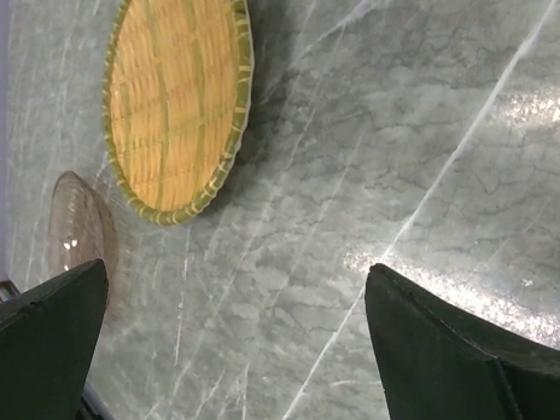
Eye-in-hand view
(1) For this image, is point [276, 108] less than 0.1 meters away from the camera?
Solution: no
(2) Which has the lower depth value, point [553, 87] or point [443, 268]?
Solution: point [553, 87]
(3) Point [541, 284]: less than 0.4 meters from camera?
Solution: yes
